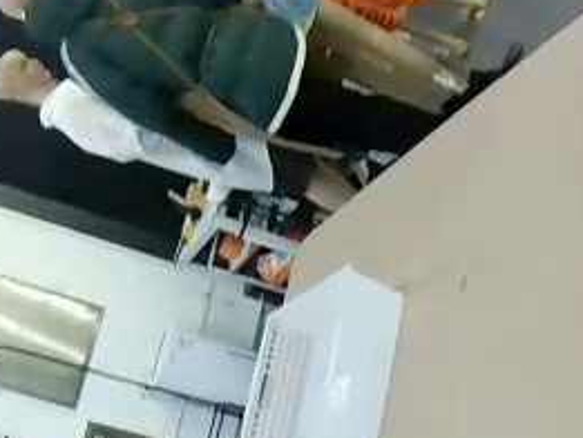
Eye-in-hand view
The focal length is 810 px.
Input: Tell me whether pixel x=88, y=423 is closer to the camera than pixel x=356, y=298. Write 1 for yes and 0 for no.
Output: 0
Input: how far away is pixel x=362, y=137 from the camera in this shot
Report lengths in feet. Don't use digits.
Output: eight feet
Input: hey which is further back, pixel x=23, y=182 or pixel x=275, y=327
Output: pixel x=23, y=182
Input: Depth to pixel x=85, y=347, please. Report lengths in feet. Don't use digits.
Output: fourteen feet
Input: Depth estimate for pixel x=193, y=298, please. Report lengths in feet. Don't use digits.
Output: fifteen feet
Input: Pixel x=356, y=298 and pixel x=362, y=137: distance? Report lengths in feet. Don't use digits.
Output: five feet
